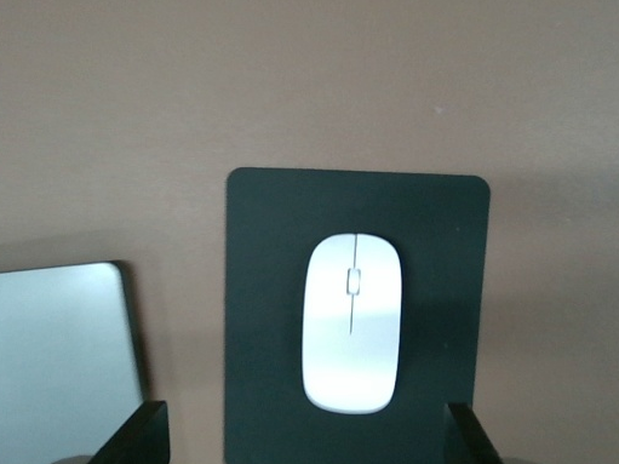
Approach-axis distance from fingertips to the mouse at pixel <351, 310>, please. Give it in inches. 4.9 in ahead.
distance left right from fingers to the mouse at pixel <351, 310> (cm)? That's 2.0 cm to the right.
